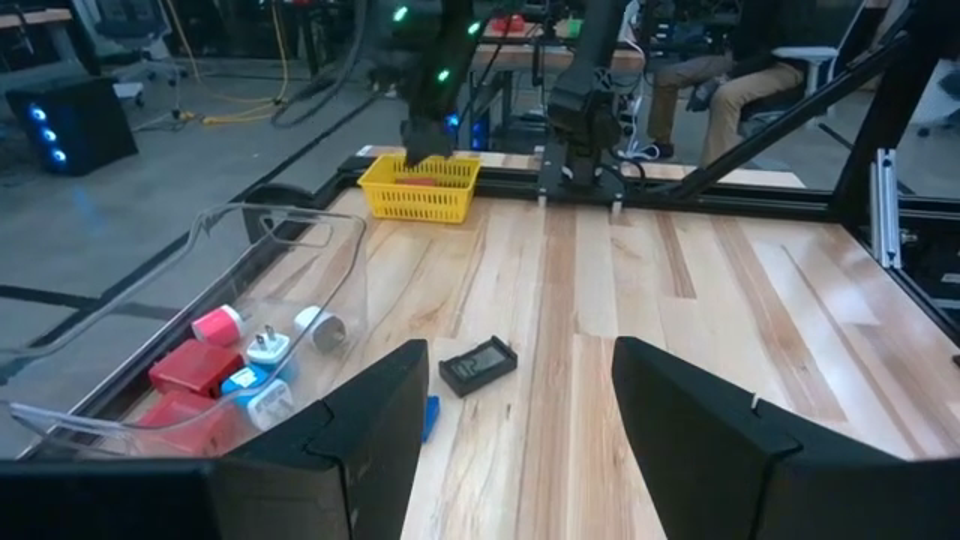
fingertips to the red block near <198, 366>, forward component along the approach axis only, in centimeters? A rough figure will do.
25 centimeters
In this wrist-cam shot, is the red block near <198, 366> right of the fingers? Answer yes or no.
no
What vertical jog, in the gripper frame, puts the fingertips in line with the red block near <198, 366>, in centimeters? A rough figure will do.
down: 15 centimeters
